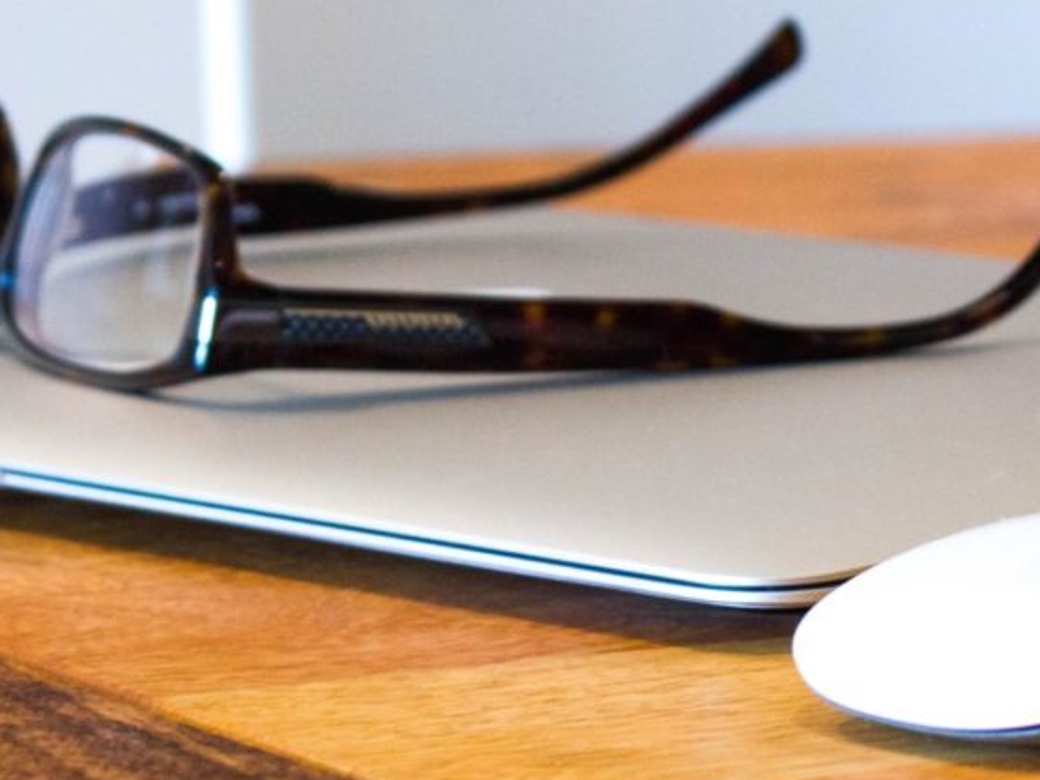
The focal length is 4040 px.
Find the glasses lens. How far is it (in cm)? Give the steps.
Position in the image: (109, 255)
Edges: (94, 369), (122, 135)
Size in pixels = √((122 - 94)² + (369 - 135)²) = 236 px
Real size ≈ 3.4 cm
Distance = focal length · real size / size in pixels = 4040 · 3.4 / 236 = 58.2 cm
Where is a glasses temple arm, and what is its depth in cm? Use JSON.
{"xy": [618, 322], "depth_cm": 55.2}
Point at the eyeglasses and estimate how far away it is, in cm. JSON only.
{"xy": [202, 311], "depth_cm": 54.4}
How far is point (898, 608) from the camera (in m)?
0.434
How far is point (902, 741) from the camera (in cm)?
43.6
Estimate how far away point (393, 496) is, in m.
0.499
